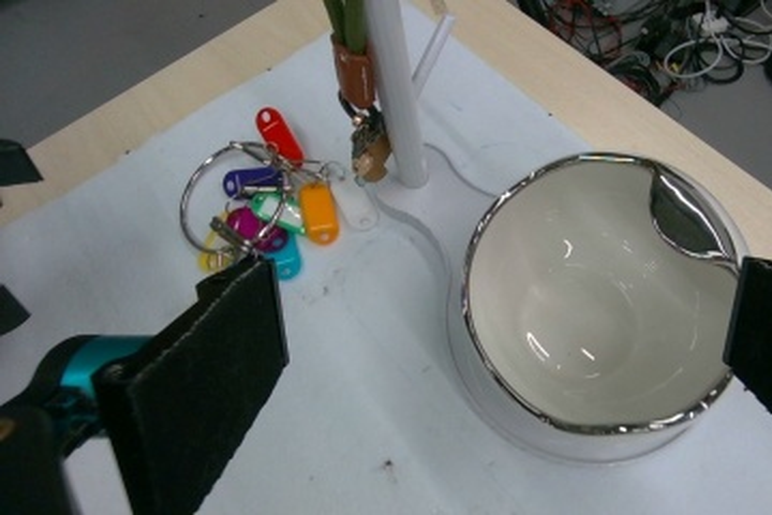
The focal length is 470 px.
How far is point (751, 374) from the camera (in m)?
0.089
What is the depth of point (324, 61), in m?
0.387
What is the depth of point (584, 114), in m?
0.379
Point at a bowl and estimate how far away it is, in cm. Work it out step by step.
Pixel: (607, 245)
Edges: (583, 460), (614, 155)
Apparent span = sqrt((614 - 583)^2 + (460 - 155)^2) = 307 px
True span: about 16.0 cm
Depth = focal length * true span / apparent span = 470 * 16.0 / 307 = 24.5 cm
